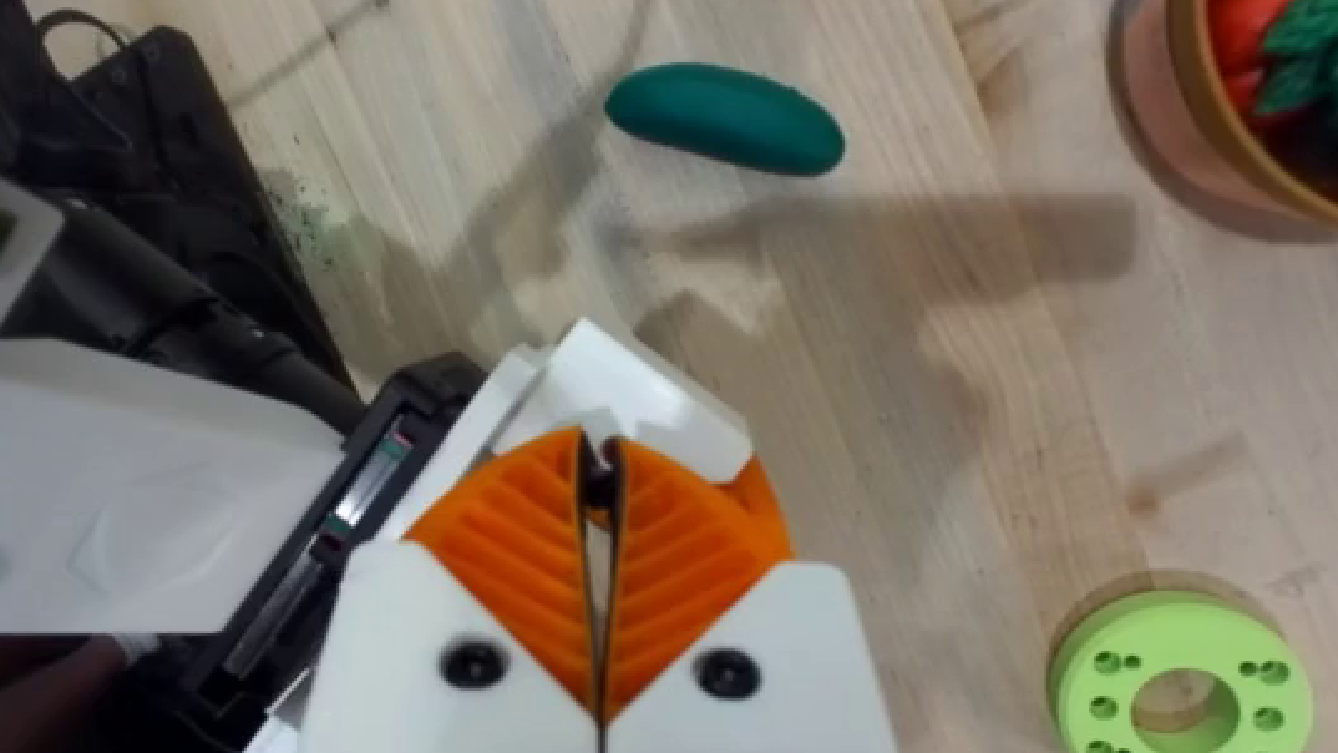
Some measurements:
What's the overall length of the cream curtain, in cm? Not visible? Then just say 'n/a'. n/a
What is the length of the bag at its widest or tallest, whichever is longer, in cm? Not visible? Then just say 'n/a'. n/a
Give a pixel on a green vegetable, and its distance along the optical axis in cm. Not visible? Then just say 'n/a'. (723, 115), 33.4 centimetres
